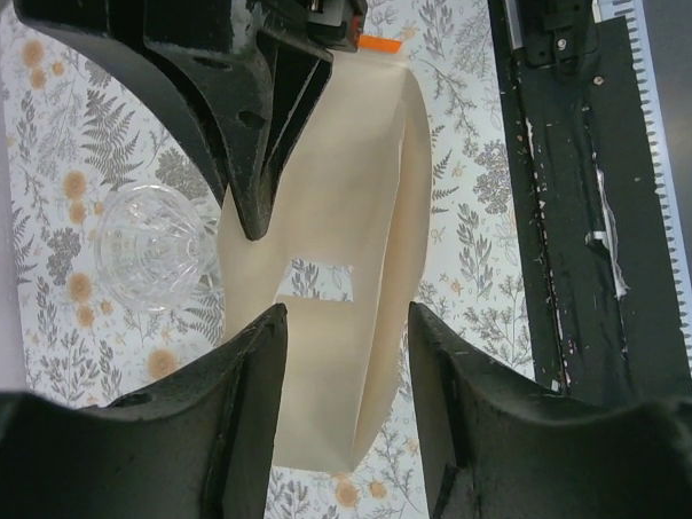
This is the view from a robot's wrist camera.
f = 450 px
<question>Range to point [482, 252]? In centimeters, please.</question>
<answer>The depth is 49.4 cm.</answer>
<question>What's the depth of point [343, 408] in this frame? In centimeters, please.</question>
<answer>About 20.0 cm from the camera.</answer>
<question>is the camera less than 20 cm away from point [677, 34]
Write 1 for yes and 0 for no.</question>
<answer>0</answer>
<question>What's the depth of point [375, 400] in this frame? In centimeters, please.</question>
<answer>17.7 cm, roughly.</answer>
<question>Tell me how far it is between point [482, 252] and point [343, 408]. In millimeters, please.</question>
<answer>The distance is about 340 mm.</answer>
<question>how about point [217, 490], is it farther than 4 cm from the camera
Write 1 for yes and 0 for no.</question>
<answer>1</answer>
